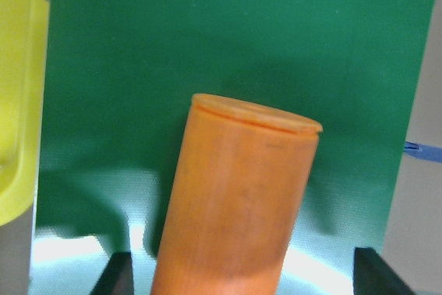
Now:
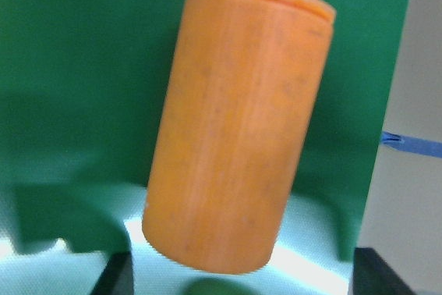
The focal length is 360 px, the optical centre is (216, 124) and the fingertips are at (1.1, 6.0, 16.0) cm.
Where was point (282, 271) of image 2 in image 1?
[293, 273]
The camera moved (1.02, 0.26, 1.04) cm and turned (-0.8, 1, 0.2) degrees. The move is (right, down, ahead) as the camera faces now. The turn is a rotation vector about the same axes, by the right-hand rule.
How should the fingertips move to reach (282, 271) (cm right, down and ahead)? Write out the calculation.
Same point in image 1: (293, 273)
Lens distortion: small
Corrected for the turn = (293, 273) rotated by (0.8, -1, -0.2) degrees = (287, 266)
Disparity in x = 287 − 282 = 5 px, too small to triangulate
Estimated depth ≈ 15.1 cm
Right of the camera = (x − centre x) × depth ÷ focal length = (282 − 216) × 15.1 ÷ 360 = 2.8 cm
Down from the camera = (y − centre y) × depth ÷ focal length = (271 − 124) × 15.1 ÷ 360 = 6.2 cm
From the fingertips = (right, down, depth) − fingertips = (2.8, 6.2, 15.1) − (1.1, 6.0, 16.0) = (1.7, 0.2, -0.9) cm
Between the fingers? yes
